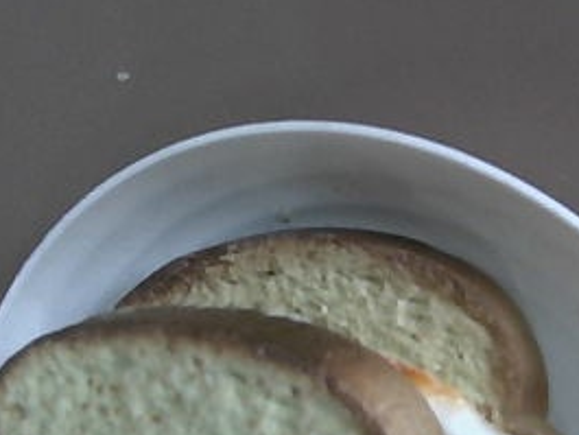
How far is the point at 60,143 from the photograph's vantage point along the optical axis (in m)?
0.269

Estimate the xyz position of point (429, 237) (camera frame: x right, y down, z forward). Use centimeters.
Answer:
(2.9, 0.4, 20.6)

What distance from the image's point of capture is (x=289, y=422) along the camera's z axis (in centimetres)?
17.3

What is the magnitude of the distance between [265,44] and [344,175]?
45mm

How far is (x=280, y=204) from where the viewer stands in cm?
22.0

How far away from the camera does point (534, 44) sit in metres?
0.202

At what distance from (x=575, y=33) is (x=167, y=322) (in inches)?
3.84

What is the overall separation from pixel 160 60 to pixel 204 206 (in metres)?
0.044

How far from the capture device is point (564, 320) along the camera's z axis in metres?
0.197

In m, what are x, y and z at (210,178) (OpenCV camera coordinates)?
(-0.017, -0.009, 0.221)

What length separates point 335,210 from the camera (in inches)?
8.48

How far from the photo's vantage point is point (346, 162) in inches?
8.01

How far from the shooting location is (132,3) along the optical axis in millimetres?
253

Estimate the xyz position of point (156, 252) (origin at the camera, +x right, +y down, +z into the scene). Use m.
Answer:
(-0.031, 0.008, 0.238)

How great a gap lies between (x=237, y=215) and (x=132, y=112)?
0.048m

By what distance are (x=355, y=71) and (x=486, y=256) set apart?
5.3 cm

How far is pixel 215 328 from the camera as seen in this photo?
0.182 meters
